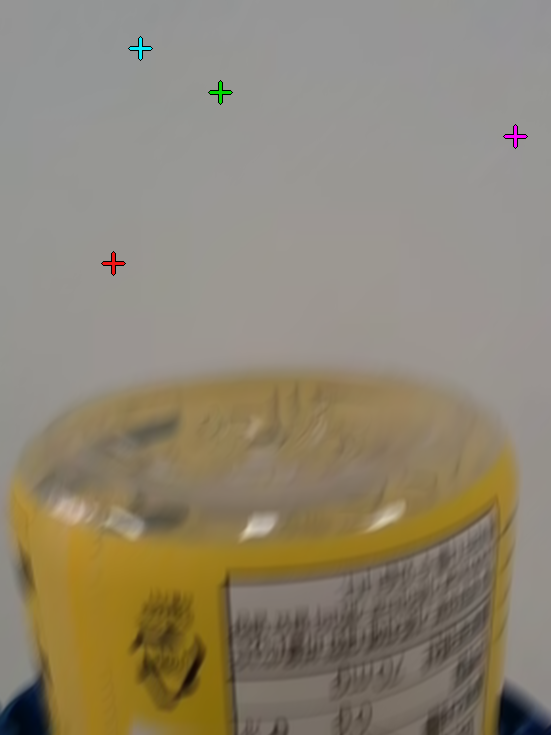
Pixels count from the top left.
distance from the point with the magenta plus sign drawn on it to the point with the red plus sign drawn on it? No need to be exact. Approximately 4 inches.
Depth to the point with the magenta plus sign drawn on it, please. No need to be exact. Approximately 7 inches.
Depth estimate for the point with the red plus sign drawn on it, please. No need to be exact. Approximately 7 inches.
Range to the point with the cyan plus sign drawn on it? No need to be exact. Approximately 7 inches.
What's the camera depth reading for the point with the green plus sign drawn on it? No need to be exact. Approximately 7 inches.
